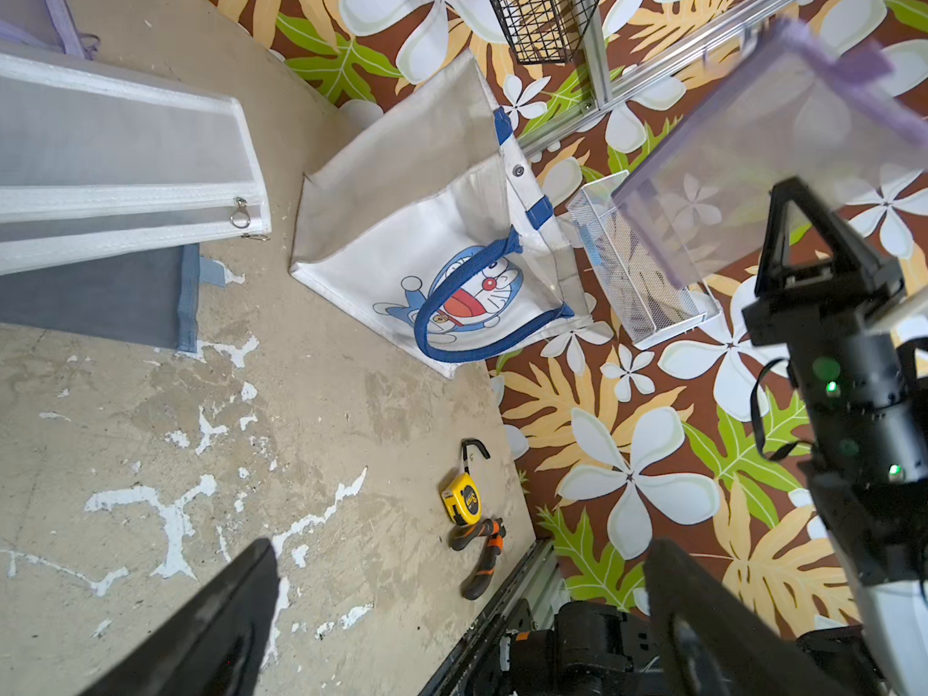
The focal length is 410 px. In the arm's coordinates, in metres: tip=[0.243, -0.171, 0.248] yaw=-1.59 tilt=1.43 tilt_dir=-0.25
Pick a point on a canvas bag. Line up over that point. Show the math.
Canvas bag: pixel (431, 245)
Where the gripper would land: (9, 678)
Gap right in the image ≈ 0.080 m
Gap up in the image ≈ 0.326 m
Image right, in the arm's axes = (cos(yaw), sin(yaw)) = (cos(-1.59), sin(-1.59)) = (-0.019, -1.000)
Image up, in the arm's axes = (-sin(yaw), cos(yaw)) = (1.000, -0.019)
Move = gap right · image right + gap up · image up = 0.080 · (-0.019, -1.000) + 0.326 · (1.000, -0.019) = (0.324, -0.086) m
New position = tip + move = (0.243, -0.171) + (0.324, -0.086) = (0.567, -0.257) m
Distance to move = √(0.324² + (-0.086)²) = 0.335 m
Already lined up (within 0.02 m)? 0.335 ≥ 0.02, so no
